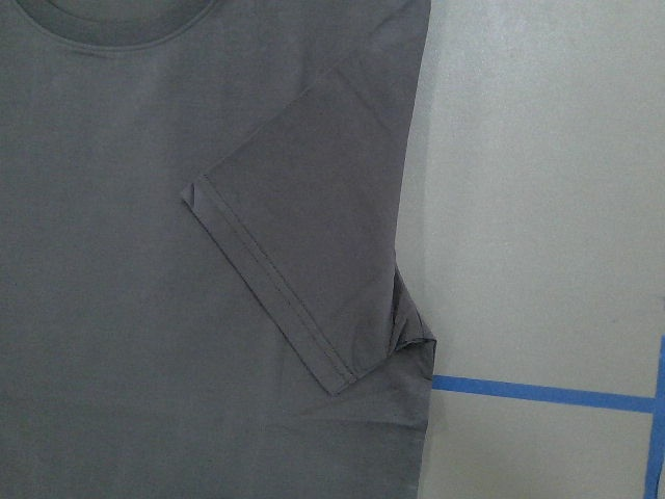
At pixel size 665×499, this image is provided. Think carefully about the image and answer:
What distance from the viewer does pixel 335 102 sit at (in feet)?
1.062

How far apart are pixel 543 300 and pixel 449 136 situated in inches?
4.84

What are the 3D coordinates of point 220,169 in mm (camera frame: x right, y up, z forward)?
(-78, 54, 332)

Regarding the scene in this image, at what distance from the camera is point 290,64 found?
326 millimetres

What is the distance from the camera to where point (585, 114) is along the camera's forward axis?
1.004 ft

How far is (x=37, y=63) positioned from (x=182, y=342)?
226 millimetres

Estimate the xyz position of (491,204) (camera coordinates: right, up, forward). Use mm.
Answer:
(103, 28, 313)

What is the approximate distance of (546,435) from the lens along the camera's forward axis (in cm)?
31.1

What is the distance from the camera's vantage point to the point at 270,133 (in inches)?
12.93

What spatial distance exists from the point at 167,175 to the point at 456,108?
0.202 metres

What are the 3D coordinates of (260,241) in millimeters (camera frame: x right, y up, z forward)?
(-50, 4, 328)

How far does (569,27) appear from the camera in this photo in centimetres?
30.6

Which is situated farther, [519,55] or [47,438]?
[47,438]

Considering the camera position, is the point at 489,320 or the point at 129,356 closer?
the point at 489,320

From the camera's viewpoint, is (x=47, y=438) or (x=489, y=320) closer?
(x=489, y=320)

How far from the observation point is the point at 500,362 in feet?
1.030

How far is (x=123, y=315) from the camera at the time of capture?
0.337 m

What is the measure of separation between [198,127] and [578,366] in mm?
298

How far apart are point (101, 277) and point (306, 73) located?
201mm

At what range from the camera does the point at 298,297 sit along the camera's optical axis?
0.327 metres

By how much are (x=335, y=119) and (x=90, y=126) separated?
0.572 ft
